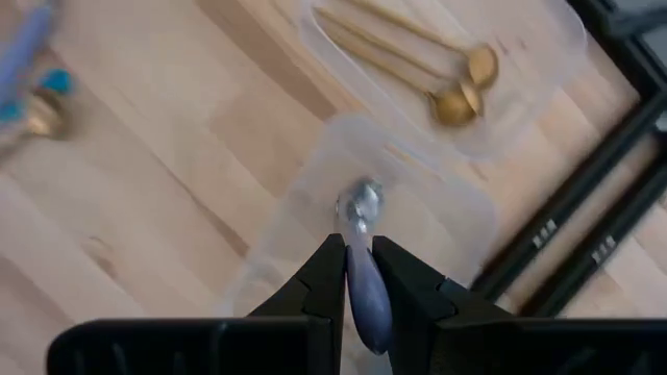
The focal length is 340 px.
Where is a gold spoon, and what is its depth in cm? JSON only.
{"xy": [480, 55], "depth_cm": 30.5}
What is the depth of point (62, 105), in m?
0.266
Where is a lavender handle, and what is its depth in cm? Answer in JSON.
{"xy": [369, 297], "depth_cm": 8.0}
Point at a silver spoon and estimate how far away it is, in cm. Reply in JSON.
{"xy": [360, 202], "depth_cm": 29.4}
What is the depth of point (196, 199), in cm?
28.0
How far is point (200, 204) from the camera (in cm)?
28.1
